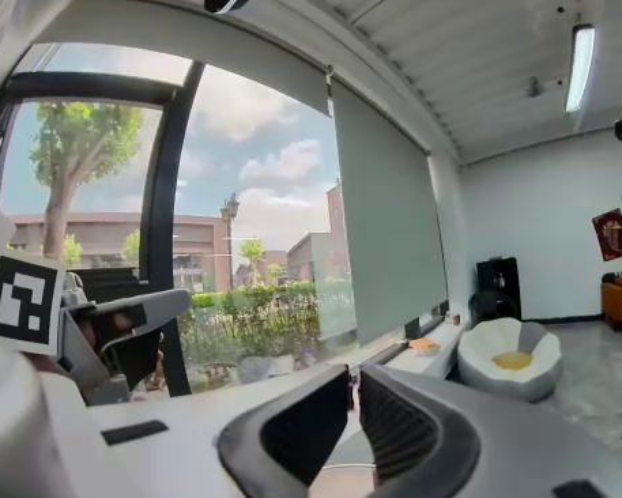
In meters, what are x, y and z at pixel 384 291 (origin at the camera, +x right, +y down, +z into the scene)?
(0.476, 0.279, 1.258)

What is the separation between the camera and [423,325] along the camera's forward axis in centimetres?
183.4

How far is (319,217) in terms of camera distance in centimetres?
107.8

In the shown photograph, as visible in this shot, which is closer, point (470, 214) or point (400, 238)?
point (400, 238)

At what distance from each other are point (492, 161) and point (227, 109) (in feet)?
11.904

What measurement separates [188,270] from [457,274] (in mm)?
2534

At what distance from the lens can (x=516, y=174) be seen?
2.080m

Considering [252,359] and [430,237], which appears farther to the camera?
[430,237]

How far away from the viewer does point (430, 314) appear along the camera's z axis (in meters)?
2.105

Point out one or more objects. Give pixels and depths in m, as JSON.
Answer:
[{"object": "white beanbag", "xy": [508, 357], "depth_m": 1.031}]

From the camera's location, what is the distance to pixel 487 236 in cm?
244.3

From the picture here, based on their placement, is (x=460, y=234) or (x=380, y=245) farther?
(x=460, y=234)

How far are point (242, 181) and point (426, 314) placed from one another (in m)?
2.221

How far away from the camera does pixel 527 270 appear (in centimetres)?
194.1

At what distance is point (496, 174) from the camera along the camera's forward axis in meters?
2.338

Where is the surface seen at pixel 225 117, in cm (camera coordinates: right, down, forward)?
(-40.5, -59.5, 85.8)

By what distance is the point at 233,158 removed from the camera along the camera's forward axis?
86.4 centimetres

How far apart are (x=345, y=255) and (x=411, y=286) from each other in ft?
2.539
